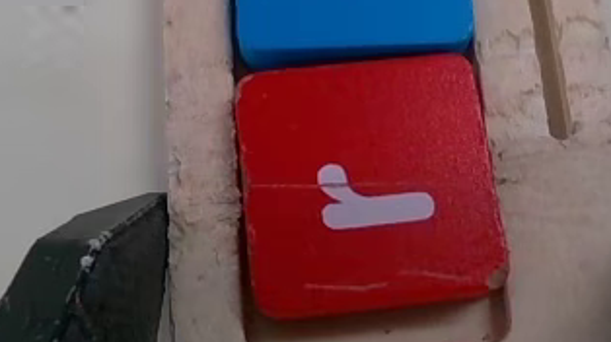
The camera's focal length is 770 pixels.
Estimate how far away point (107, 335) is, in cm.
7.5
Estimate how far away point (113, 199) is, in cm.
11.1
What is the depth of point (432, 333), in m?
0.097
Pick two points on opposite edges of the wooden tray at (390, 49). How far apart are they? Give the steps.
Actual size ≈ 6.1 cm
Opposite edges: (166, 55), (608, 44)
Size in pixels = √((608 − 166)² + (55 − 44)²) = 442 px
